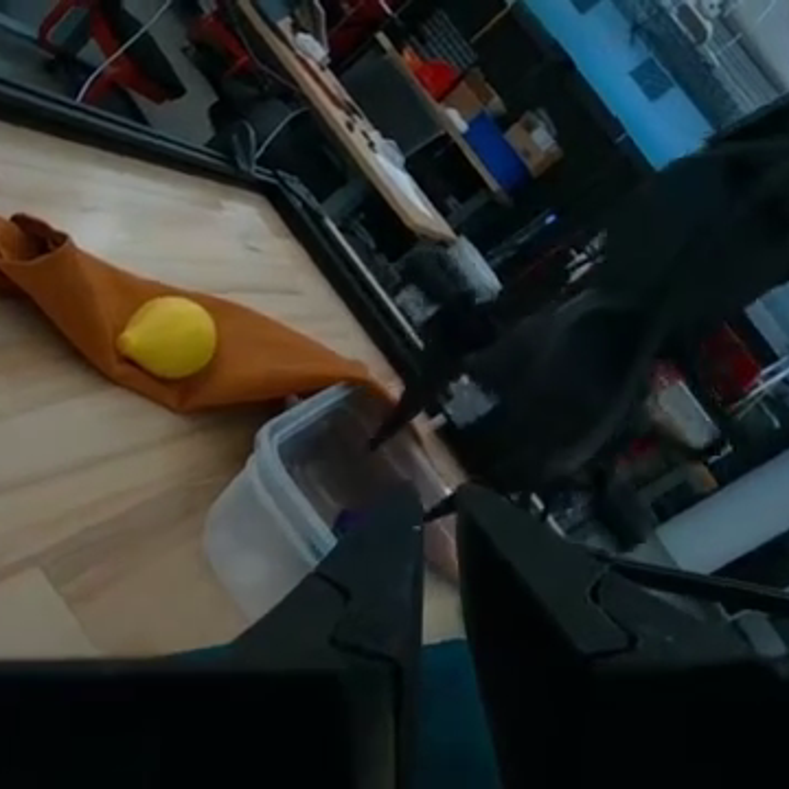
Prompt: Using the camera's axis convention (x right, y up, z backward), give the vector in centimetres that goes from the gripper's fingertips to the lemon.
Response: (-11.7, 5.3, -25.7)

